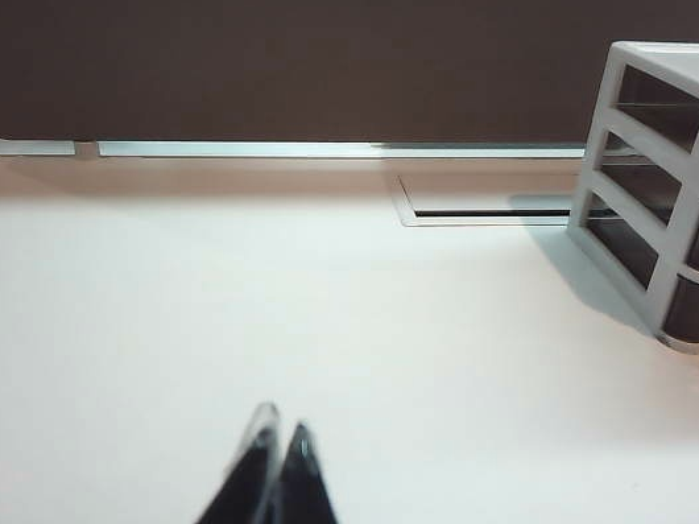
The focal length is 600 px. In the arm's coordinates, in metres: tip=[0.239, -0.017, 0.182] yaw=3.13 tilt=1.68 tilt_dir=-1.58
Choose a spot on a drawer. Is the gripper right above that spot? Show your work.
Drawer: at (673, 190)
Spot straight below the gripper: below the picture
Error right in the picture ≈ 0.223 m
Error up in the picture ≈ 0.290 m
Picture right, in the arm's axes = (cos(yaw), sin(yaw)) = (cos(3.13), sin(3.13)) = (-1.000, 0.012)
Picture up, in the arm's axes = (-sin(yaw), cos(yaw)) = (-0.012, -1.000)
Move = error right · picture right + error up · picture up = 0.223 · (-1.000, 0.012) + 0.290 · (-0.012, -1.000) = (-0.226, -0.287) m
New position = tip + move = (0.239, -0.017) + (-0.226, -0.287) = (0.013, -0.304) m
Distance to move = √((-0.226)² + (-0.287)²) = 0.365 m
Lined up (within 0.02 m)? 0.365 ≥ 0.02, so no
